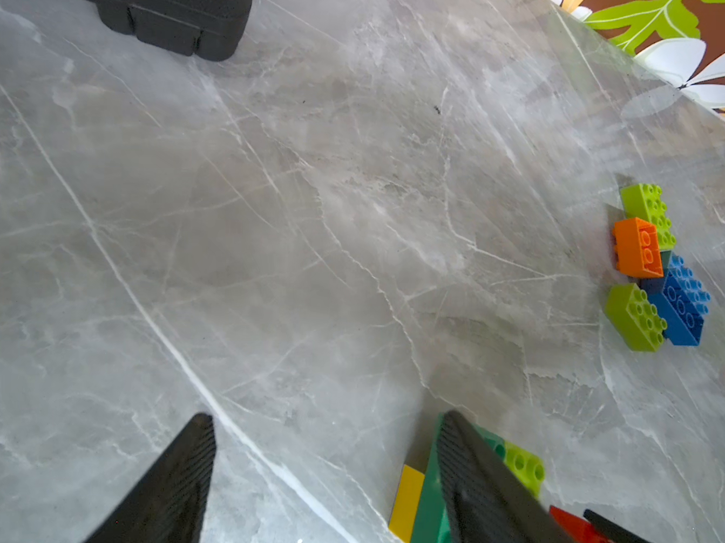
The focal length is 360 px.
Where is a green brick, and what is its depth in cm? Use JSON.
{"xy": [639, 325], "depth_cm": 31.3}
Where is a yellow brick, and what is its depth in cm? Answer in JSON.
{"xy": [410, 490], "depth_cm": 20.3}
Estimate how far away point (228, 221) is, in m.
0.204
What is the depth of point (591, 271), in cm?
33.3
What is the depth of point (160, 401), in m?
0.172
